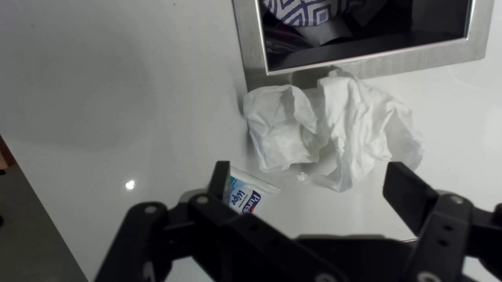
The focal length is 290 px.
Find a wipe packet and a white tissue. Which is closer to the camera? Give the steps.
Wipe packet: pixel (248, 194), depth ~ 26.6 cm
White tissue: pixel (351, 114), depth ~ 20.7 cm
Comparison: 20.7 < 26.6
Closer to the camera: white tissue
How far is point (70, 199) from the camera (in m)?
0.261
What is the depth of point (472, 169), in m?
0.274
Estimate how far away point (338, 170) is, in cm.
21.9
